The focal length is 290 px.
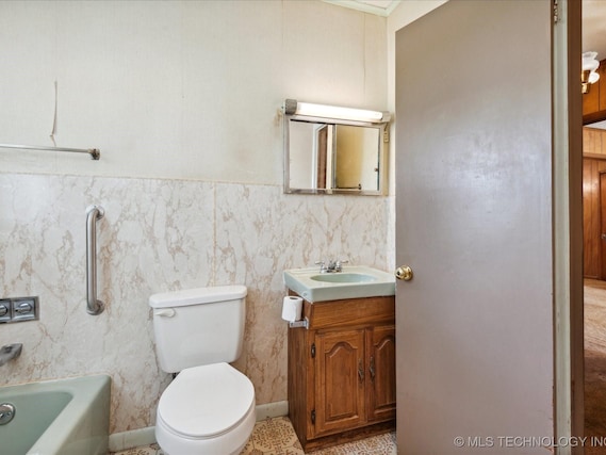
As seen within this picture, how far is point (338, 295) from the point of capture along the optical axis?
149 centimetres

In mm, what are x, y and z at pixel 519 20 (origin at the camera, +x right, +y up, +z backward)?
(706, 674, -952)

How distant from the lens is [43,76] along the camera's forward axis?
149cm

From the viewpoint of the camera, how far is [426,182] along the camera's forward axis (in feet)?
4.24

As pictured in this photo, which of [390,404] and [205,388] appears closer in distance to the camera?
[205,388]

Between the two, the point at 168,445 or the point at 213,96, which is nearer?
the point at 168,445

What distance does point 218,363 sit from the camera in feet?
4.99

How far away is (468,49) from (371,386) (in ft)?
5.38

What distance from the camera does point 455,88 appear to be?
1166 millimetres

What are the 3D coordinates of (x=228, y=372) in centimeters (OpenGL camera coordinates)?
(-36, -70, -144)

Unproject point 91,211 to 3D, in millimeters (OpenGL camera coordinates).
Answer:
(-1063, 80, -1494)

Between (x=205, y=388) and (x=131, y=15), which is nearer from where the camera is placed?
(x=205, y=388)

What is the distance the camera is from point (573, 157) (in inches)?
34.5

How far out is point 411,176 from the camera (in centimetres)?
137

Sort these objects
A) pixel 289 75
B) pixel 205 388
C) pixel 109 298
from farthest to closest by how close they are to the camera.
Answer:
pixel 289 75
pixel 109 298
pixel 205 388

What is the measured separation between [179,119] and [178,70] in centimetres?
28

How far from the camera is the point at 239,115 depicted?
178 cm

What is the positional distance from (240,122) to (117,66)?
0.68 metres

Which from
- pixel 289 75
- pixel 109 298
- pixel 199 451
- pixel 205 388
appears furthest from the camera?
pixel 289 75

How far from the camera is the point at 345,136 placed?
1.98 meters

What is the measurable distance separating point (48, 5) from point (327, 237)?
6.28ft

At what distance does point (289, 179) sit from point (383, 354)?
1160mm

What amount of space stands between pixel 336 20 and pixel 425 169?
1357 millimetres
